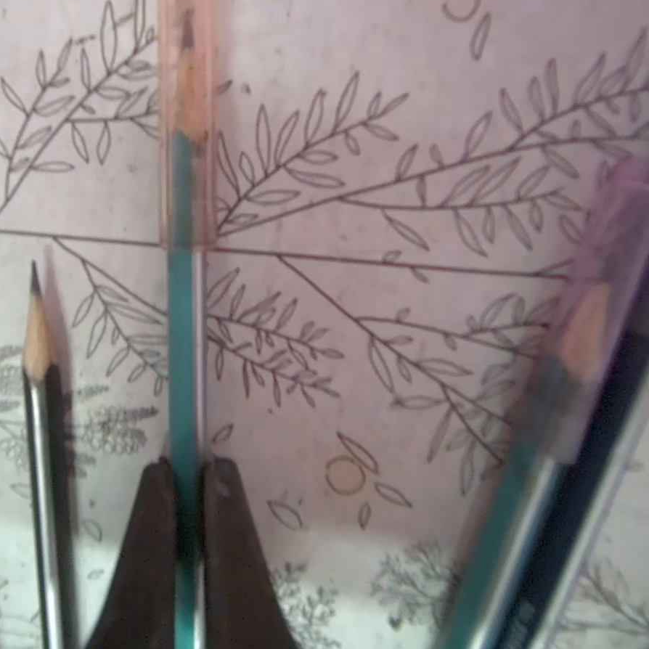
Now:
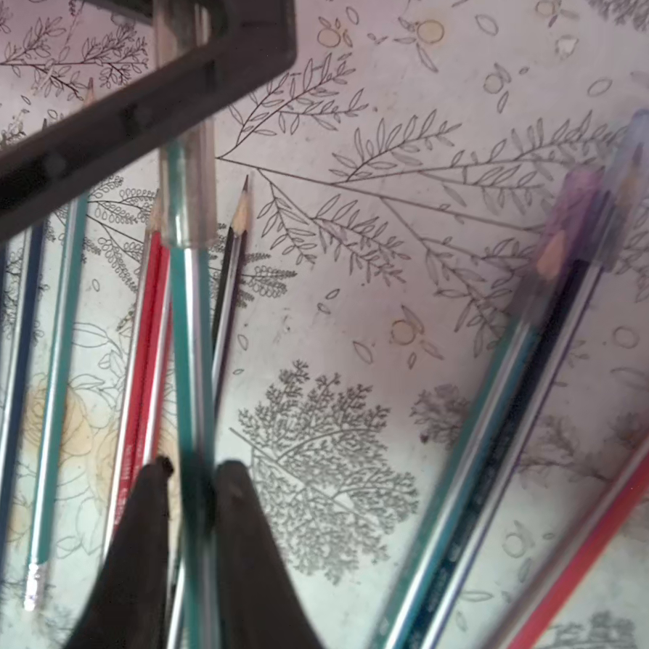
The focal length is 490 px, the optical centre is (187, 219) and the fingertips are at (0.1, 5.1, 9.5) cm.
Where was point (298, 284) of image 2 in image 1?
[164, 426]
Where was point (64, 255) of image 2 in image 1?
out of view
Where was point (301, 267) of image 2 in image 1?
[163, 398]
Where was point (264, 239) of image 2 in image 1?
[93, 360]
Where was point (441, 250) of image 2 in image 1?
[392, 333]
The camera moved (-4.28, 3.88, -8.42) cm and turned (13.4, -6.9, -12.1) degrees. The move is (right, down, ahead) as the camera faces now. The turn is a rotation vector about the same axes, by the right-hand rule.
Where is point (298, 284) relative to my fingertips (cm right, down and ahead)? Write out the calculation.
In image 1: (164, 426)
Lens distortion: small
With the camera's turn undone = (164, 426) rotated by (-13.4, 6.9, 12.1) degrees = (162, 572)
Disparity in y = 572 − 284 = 288 px
Pixels from centre = 572 − 219 = 353 px
Depth = (focal length × move down − pixels from centre × move ahead) / disparity = (490 × 3.88 − 353 × (-8.42)) / 288 = (1901.2 − (-2972.26)) / 288 = 4873.46 / 288 = 16.9 cm
Right of the camera = (x − centre x) × depth / focal length = (298 − 187) × 16.9 / 490 = 3.8 cm
Down from the camera = (y − centre y) × depth / focal length = (284 − 219) × 16.9 / 490 = 2.2 cm
From the fingertips = (right, down, depth) − fingertips = (3.8, 2.2, 16.9) − (0.1, 5.1, 9.5) = (3.7, -2.9, 7.4) cm
Between the fingers? no
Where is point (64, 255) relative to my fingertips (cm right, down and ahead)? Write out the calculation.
In image 1: out of view, so can't triangulate
Estimated depth ≈ 18.7 cm
Right of the camera = (x − centre x) × depth / focal length = (64 − 187) × 18.7 / 490 = -4.7 cm
Down from the camera = (y − centre y) × depth / focal length = (255 − 219) × 18.7 / 490 = 1.4 cm
From the fingertips = (right, down, depth) − fingertips = (-4.7, 1.4, 18.7) − (0.1, 5.1, 9.5) = (-4.8, -3.7, 9.2) cm
Between the fingers? no
